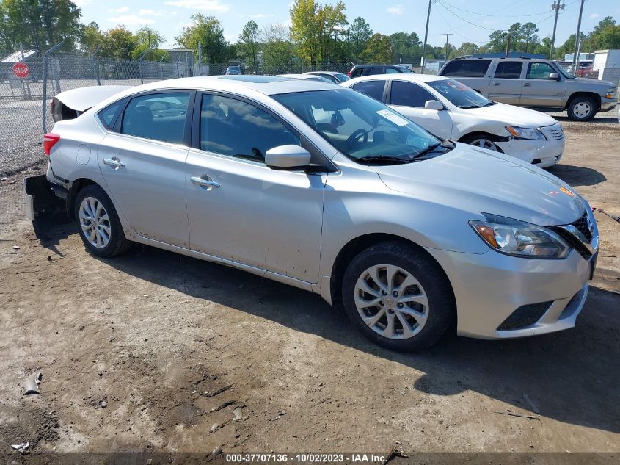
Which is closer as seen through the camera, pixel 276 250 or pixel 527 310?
pixel 527 310

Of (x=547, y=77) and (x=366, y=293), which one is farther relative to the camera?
(x=547, y=77)

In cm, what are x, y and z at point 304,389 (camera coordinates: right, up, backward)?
(-3, -94, -305)

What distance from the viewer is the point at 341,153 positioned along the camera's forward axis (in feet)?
11.6

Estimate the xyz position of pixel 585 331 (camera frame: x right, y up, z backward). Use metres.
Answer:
(1.97, -0.71, -3.64)

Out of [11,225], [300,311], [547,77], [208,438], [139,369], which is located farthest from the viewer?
[547,77]

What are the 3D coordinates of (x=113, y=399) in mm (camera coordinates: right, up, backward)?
(-1161, -984, -3002)

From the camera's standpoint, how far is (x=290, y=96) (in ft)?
13.0

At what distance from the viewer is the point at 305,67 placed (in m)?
35.5

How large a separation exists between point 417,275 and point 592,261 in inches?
45.7

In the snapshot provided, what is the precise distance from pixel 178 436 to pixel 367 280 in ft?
4.87

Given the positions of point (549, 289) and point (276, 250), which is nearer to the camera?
point (549, 289)

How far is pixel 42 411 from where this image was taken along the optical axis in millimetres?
2916

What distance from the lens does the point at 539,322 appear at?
3.04m

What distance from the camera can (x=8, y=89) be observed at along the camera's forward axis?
10953mm

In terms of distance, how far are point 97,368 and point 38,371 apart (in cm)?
38

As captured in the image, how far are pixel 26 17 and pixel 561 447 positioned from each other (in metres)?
82.8

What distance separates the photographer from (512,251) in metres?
2.92

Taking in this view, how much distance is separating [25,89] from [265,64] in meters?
35.5

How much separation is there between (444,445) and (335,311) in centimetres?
154

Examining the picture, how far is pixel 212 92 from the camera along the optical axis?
4.09m

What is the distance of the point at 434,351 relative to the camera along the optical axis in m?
3.41

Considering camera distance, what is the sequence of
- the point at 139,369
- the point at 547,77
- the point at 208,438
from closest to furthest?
the point at 208,438
the point at 139,369
the point at 547,77
